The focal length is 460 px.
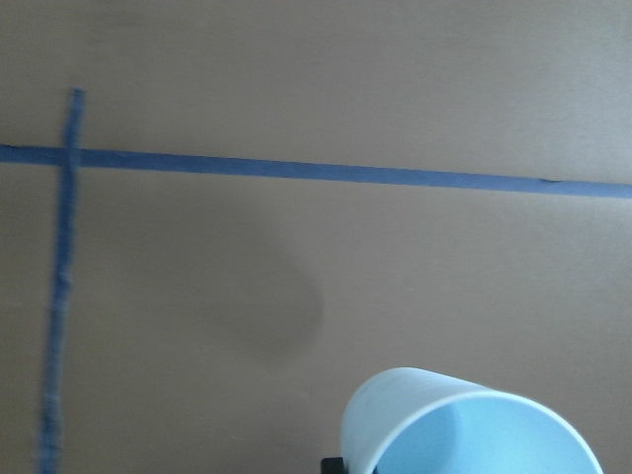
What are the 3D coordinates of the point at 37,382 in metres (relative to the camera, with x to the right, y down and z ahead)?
(-0.150, 0.077, 0.246)

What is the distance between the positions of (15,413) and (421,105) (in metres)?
0.293

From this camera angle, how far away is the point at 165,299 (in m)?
0.258

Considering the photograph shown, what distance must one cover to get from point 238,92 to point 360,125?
0.250 feet

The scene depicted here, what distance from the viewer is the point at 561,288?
0.318 metres

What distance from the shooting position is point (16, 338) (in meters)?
0.244

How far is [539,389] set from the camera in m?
0.315

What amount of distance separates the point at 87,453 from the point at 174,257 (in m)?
0.116

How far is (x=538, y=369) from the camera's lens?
315mm

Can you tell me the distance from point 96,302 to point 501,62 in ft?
0.956

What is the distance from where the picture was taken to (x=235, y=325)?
0.876 feet

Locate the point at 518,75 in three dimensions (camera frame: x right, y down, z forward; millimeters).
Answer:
(136, -110, 308)

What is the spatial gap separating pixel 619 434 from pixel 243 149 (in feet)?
1.089

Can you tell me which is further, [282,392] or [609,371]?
[609,371]

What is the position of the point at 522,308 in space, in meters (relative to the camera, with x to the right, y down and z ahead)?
(0.140, 0.047, 0.311)

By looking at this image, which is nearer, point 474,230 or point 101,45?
point 101,45

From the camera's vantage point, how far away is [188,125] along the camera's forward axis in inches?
10.28

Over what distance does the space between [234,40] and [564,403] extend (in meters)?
0.323

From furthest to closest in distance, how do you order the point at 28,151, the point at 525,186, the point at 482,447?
the point at 525,186
the point at 28,151
the point at 482,447

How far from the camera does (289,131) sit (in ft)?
0.900

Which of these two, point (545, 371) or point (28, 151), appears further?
point (545, 371)

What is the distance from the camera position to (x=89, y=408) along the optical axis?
0.816 feet

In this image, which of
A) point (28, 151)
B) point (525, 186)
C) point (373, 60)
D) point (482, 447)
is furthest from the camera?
point (525, 186)
